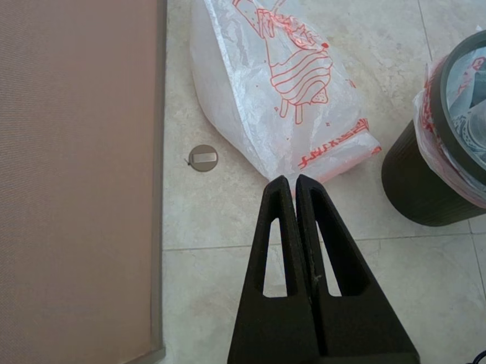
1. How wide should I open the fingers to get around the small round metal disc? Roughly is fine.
Roughly 57 millimetres.
